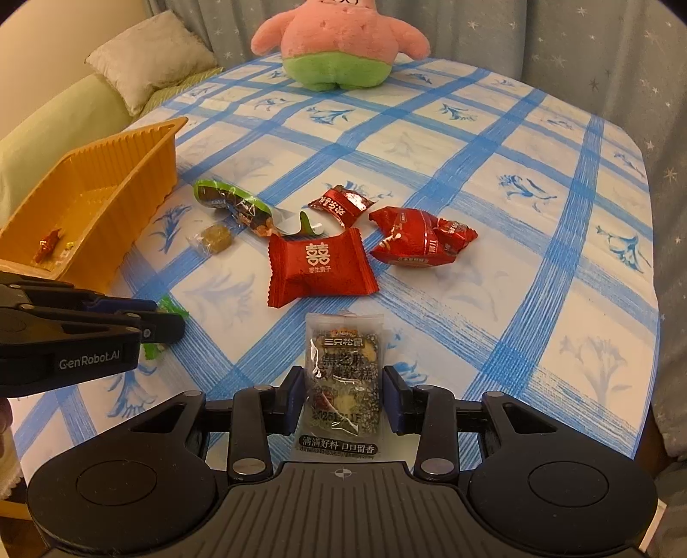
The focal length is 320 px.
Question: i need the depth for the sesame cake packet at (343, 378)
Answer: 13.8cm

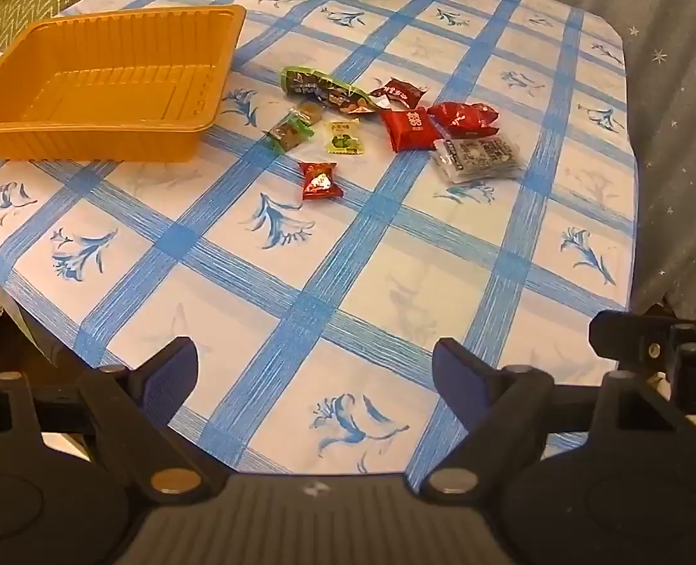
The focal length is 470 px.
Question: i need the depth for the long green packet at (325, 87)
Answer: 43.2cm

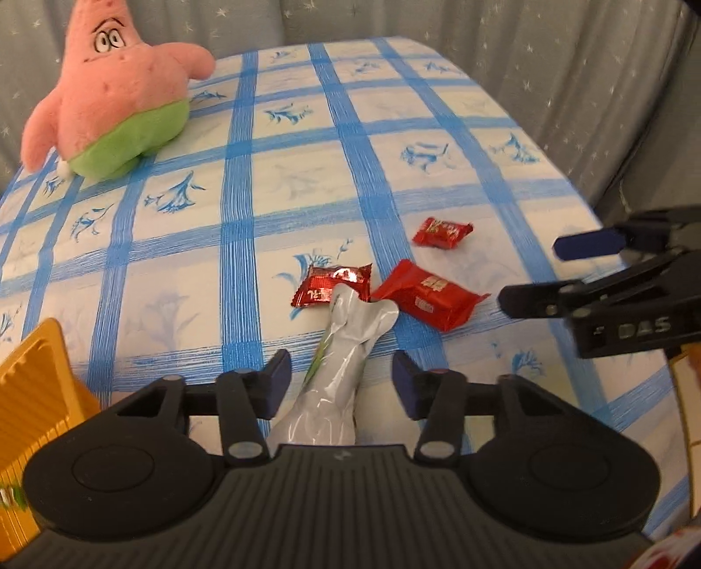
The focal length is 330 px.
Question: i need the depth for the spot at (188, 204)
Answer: 27.3cm

